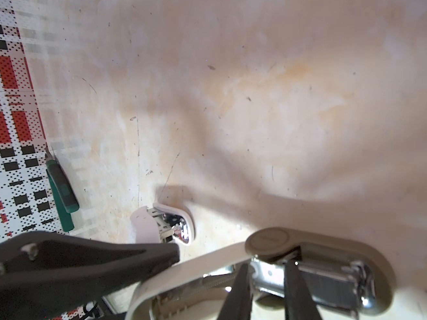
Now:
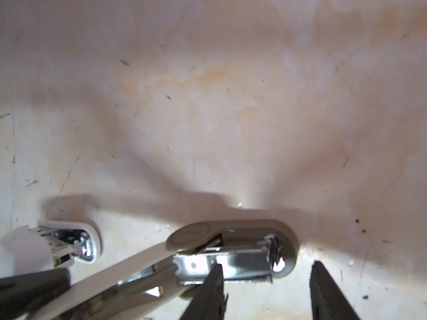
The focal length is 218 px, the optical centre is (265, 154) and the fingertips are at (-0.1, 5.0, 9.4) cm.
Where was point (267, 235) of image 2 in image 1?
[354, 261]
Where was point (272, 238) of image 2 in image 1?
[361, 266]
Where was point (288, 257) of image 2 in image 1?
[380, 294]
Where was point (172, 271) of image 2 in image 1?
[249, 273]
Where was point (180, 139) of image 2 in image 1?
[259, 141]
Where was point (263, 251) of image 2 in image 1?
[349, 280]
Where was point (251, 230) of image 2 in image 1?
[335, 250]
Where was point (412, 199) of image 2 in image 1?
out of view
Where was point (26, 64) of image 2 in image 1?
[143, 76]
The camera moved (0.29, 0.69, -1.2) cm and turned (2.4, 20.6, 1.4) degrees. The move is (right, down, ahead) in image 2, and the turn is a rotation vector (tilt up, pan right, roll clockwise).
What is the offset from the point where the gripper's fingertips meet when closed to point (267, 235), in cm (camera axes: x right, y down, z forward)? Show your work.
In image 1: (354, 261)
Lens distortion: small
Without the rotation = (354, 261) rotated by (-2.4, -20.6, -1.4) degrees = (274, 263)
Disparity in y = 263 - 235 = 28 px
Pixels from centre = 263 - 154 = 109 px
Depth = (focal length · move down - pixels from centre · move ahead) / disparity = (218 · 0.69 - 109 · (-1.2)) / 28 = (150.42 - (-130.8)) / 28 = 281.22 / 28 = 10.0 cm
Right of the camera ≈ 0.1 cm
Down from the camera ≈ 3.5 cm
Offset = (right, down, depth) - fingertips = (0.1, 3.5, 10.0) - (-0.1, 5.0, 9.4) = (0.2, -1.5, 0.6) cm
Between the fingers? maybe
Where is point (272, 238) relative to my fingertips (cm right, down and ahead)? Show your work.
In image 1: (361, 266)
Lens distortion: small
Without the rotation = (361, 266) rotated by (-2.4, -20.6, -1.4) degrees = (281, 266)
Disparity in y = 266 - 238 = 28 px
Pixels from centre = 266 - 154 = 112 px
Depth = (focal length · move down - pixels from centre · move ahead) / disparity = (218 · 0.69 - 112 · (-1.2)) / 28 = (150.42 - (-134.4)) / 28 = 284.82 / 28 = 10.2 cm
Right of the camera ≈ 0.3 cm
Down from the camera ≈ 3.7 cm
Offset = (right, down, depth) - fingertips = (0.3, 3.7, 10.2) - (-0.1, 5.0, 9.4) = (0.4, -1.3, 0.8) cm
Between the fingers? maybe
